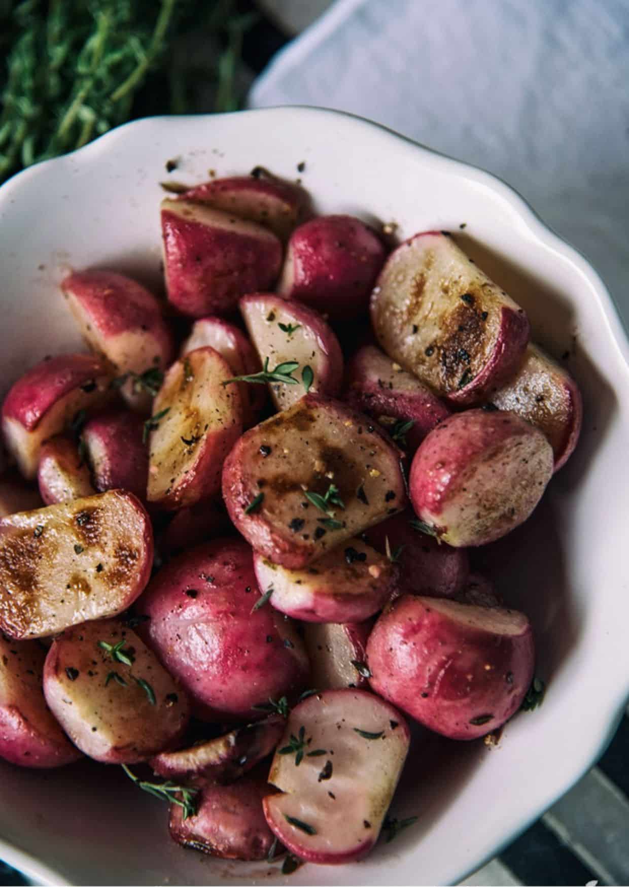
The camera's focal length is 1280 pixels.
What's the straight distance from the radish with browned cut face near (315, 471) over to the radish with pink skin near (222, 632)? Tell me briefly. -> Roughly 1.4 in in a straight line.
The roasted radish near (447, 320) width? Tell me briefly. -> roughly 1.0 in
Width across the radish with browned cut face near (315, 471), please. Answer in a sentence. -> I'd say 1.3 in.
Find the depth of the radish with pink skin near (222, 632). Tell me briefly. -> 9.5 in from the camera.
